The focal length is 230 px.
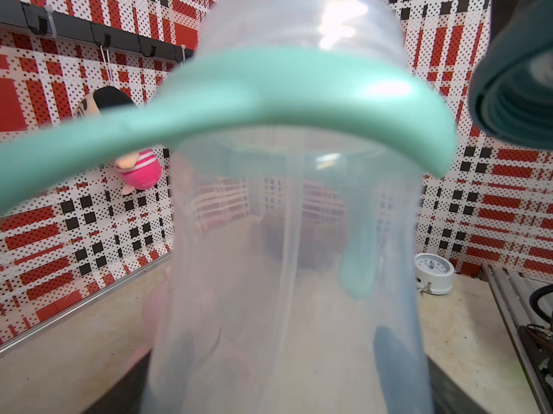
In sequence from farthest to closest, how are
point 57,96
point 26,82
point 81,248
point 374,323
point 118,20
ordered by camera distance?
1. point 81,248
2. point 118,20
3. point 57,96
4. point 26,82
5. point 374,323

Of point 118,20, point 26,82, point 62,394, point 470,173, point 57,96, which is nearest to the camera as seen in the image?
point 62,394

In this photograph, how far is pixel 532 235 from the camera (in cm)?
51.5

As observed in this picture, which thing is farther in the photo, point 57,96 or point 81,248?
point 81,248

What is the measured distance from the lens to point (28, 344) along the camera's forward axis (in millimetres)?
387

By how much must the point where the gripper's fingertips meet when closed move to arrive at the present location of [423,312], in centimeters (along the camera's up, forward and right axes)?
(-14.0, 34.3, 27.9)

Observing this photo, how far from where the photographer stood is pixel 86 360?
36.3cm

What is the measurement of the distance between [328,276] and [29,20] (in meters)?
0.51

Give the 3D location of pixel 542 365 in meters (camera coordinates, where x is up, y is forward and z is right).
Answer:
(-0.216, 0.326, 0.386)

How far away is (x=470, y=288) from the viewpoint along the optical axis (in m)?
0.50

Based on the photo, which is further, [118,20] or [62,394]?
[118,20]

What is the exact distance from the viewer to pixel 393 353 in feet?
0.26

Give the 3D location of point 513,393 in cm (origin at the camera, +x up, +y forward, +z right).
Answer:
(-24.1, 31.1, 32.5)

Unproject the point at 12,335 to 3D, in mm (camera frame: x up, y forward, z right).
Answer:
(-211, 427, -464)

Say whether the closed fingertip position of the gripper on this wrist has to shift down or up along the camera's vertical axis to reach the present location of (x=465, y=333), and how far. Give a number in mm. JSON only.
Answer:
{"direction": "down", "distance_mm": 157}

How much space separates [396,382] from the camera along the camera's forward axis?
0.07m

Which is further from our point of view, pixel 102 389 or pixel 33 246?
pixel 33 246

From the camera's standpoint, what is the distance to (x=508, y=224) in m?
0.53

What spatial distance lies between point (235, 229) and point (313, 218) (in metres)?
0.03

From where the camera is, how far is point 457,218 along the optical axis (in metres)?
0.57

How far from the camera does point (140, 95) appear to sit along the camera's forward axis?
51.9cm

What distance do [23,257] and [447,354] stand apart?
2.388 ft

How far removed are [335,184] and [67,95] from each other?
546 mm

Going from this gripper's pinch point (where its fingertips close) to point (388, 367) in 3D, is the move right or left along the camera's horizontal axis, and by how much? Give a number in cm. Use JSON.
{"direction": "right", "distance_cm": 3.4}

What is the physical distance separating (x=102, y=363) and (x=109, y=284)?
226mm

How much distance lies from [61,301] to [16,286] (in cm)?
7.8

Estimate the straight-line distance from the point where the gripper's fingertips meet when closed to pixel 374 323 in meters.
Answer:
0.05
